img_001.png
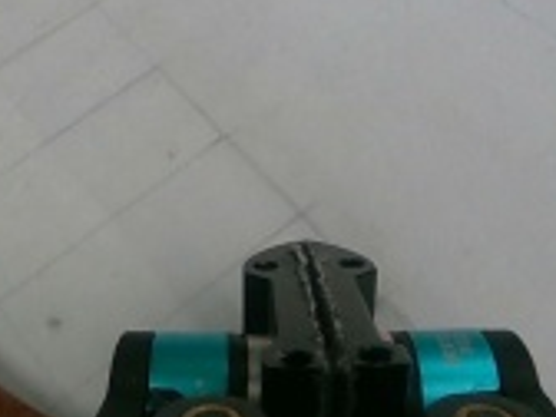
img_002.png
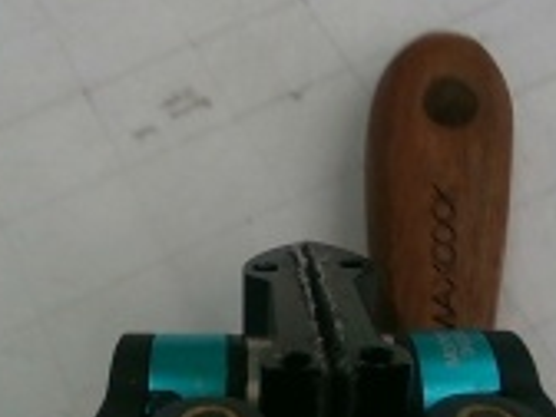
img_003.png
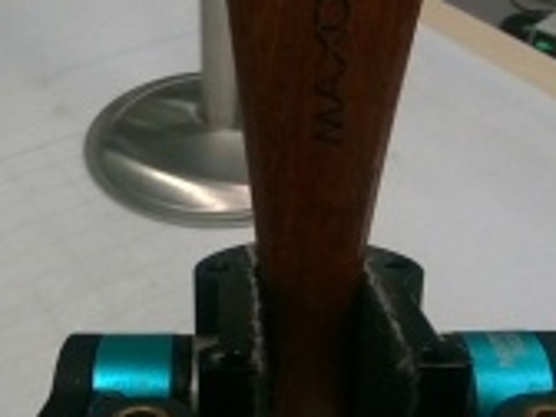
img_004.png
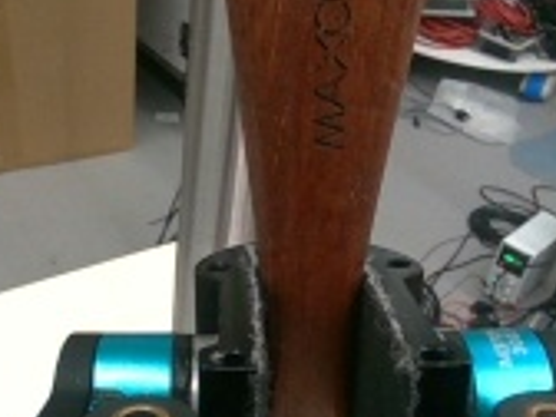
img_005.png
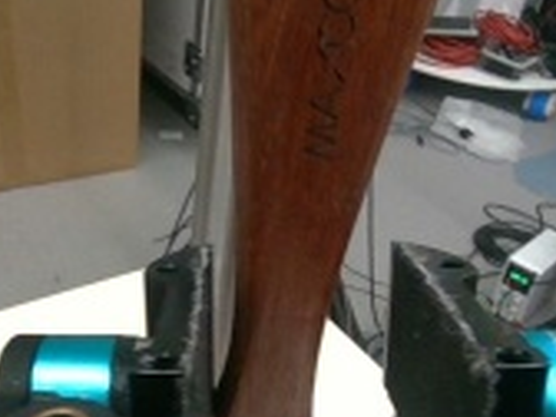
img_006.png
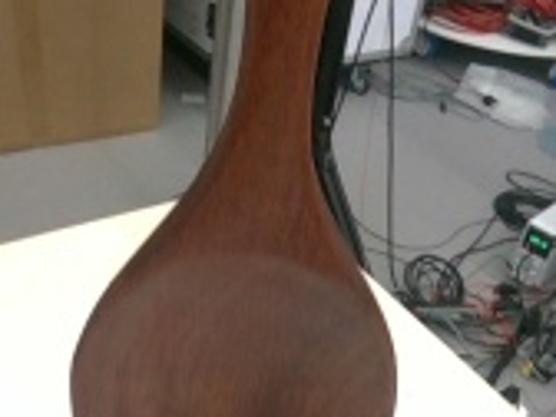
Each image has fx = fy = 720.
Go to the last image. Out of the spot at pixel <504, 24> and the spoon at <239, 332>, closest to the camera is the spoon at <239, 332>.
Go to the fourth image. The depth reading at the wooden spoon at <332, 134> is 0.081 meters.
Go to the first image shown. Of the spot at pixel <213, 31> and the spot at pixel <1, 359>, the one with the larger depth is the spot at pixel <213, 31>.
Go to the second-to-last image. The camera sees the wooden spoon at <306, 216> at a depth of 0.082 meters.
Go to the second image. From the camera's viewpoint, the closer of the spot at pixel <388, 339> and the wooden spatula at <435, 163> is the spot at pixel <388, 339>.
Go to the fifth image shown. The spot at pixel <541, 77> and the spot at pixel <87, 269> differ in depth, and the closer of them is the spot at pixel <87, 269>.
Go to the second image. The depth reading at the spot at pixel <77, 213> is 0.126 meters.
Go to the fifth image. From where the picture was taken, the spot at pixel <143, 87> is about 2.505 meters away.
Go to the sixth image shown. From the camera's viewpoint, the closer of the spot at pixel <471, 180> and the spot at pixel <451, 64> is the spot at pixel <471, 180>.
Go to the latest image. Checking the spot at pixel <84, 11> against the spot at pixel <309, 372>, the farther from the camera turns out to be the spot at pixel <84, 11>.
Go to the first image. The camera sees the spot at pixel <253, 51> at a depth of 0.134 meters.
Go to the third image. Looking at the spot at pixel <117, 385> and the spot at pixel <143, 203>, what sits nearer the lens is the spot at pixel <117, 385>.
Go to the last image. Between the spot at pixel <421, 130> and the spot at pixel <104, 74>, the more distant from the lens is the spot at pixel <421, 130>.
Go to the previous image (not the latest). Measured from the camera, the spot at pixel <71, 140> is 1.904 meters away.
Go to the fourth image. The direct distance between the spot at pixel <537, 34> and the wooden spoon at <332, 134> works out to 2.833 meters.
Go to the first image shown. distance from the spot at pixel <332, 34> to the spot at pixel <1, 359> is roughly 0.081 meters
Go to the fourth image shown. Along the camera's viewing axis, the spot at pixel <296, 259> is 0.088 meters out.
